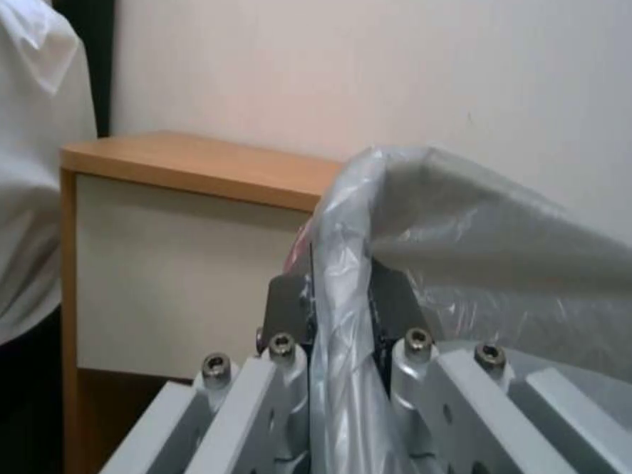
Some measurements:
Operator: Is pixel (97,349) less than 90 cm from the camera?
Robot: yes
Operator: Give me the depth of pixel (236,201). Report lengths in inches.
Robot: 12.9
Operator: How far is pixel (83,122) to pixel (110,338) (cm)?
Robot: 25.5
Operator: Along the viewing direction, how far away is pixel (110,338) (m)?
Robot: 0.346
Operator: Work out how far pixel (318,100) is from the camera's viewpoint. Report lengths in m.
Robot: 0.610
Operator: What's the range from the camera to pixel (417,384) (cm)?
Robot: 9.3
